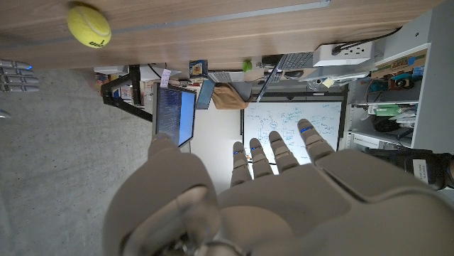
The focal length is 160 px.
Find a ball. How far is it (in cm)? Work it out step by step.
Location: (89, 25)
Edges: (76, 38), (101, 13)
Apparent span = √((101 − 76)² + (38 − 13)²) = 35 px
Physical span ≈ 6.6 cm
Depth = focal length × physical span / apparent span = 160 × 6.6 / 35 = 30.2 cm
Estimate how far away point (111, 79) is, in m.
1.043
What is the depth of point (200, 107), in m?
1.138
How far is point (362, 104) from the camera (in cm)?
177.9
